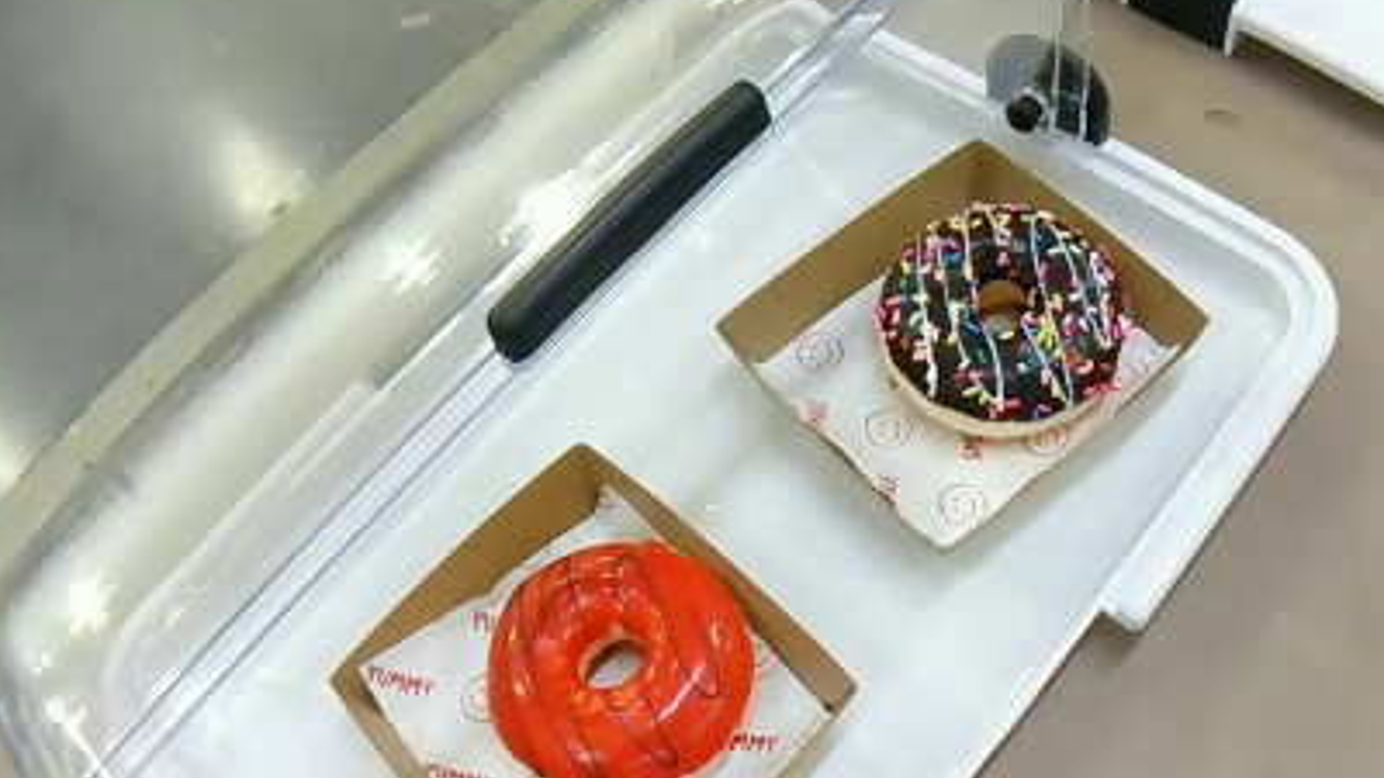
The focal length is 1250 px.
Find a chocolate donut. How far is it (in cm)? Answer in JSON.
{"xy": [1032, 368], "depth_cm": 44.6}
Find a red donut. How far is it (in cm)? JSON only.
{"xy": [631, 734], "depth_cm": 39.9}
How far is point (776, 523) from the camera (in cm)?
46.0
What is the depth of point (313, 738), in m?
0.432
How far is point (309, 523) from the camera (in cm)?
29.0
